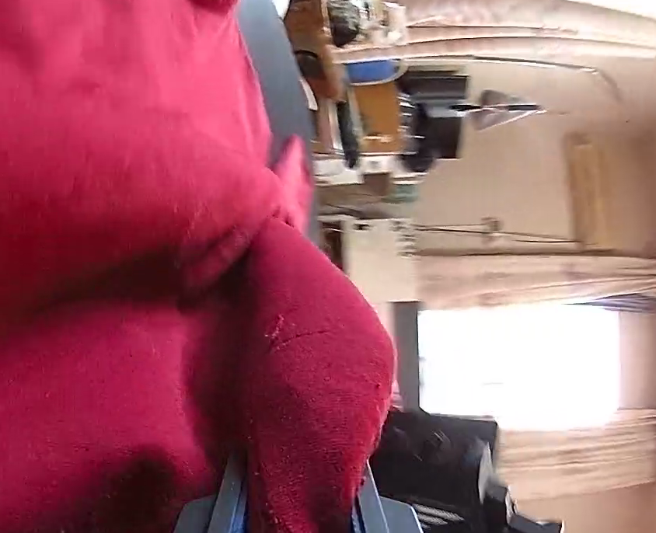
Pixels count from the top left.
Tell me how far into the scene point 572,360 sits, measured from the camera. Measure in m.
Around 3.0 meters.

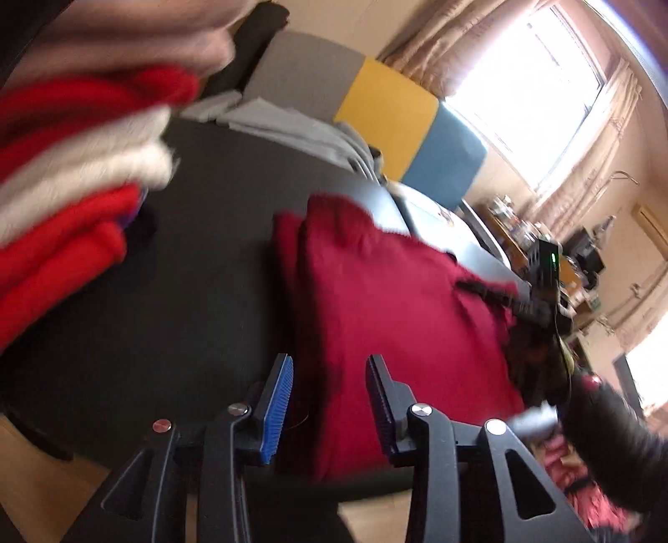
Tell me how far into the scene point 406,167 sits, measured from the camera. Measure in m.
Around 1.0 meters.

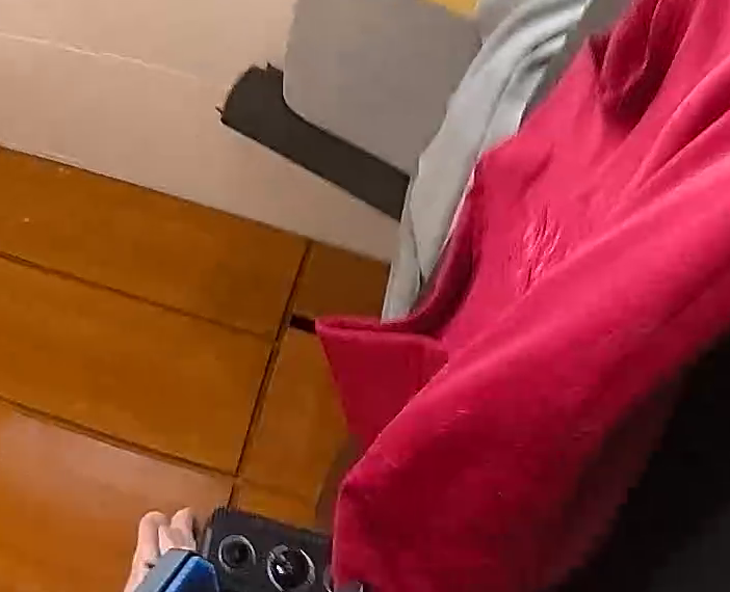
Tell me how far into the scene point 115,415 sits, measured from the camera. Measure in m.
Around 1.4 meters.

